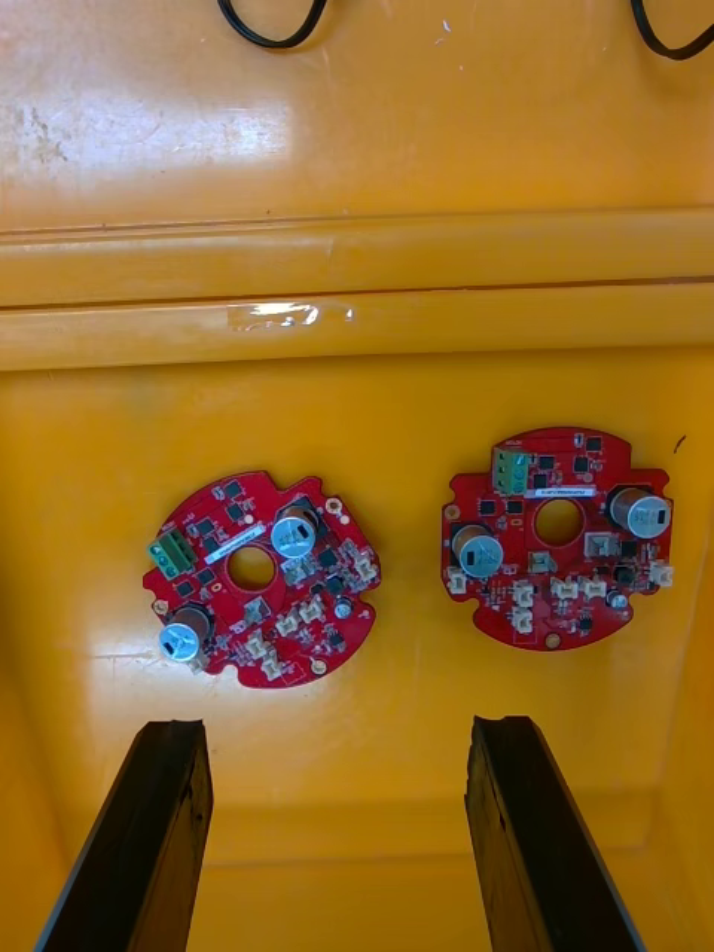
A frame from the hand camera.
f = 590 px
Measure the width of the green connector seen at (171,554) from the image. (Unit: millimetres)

Somewhere near 14 millimetres.

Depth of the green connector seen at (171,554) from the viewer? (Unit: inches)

About 8.7 inches.

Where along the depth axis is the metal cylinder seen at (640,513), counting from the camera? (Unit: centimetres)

I'd say 21.1 centimetres.

